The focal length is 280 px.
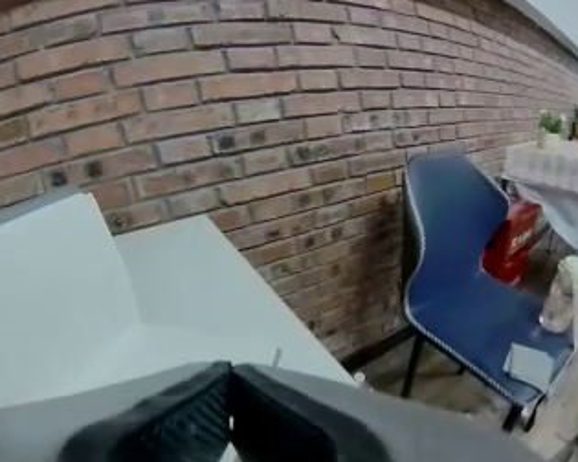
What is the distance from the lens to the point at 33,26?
325 mm

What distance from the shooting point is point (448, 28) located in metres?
0.863

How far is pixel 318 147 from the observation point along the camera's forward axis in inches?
28.42

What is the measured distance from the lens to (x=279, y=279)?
2.572 ft

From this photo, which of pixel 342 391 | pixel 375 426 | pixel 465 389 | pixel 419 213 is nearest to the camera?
pixel 375 426

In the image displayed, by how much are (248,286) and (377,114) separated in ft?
2.252

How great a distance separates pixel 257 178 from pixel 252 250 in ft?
0.605

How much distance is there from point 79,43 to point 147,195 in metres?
0.355

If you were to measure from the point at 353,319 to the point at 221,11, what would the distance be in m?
1.013

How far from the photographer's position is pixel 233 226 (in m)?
0.668

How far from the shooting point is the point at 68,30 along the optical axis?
366 millimetres

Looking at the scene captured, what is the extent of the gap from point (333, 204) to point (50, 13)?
32.43 inches

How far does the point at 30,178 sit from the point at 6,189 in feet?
0.201

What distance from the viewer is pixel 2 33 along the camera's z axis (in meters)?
0.294

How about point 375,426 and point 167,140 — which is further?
point 167,140

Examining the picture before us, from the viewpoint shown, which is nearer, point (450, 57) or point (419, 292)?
point (419, 292)

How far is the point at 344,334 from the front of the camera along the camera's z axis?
39.56 inches

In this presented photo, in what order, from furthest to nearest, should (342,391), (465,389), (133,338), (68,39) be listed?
(465,389) → (68,39) → (133,338) → (342,391)

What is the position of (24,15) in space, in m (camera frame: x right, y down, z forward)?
(-0.495, -0.443, 0.307)

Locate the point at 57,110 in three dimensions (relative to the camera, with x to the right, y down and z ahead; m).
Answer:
(-0.446, -0.245, 0.403)

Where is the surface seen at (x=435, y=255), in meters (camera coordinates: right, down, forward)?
(0.398, 0.066, 0.741)

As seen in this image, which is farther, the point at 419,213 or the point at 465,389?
the point at 465,389

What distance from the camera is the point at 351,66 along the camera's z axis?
2.315ft
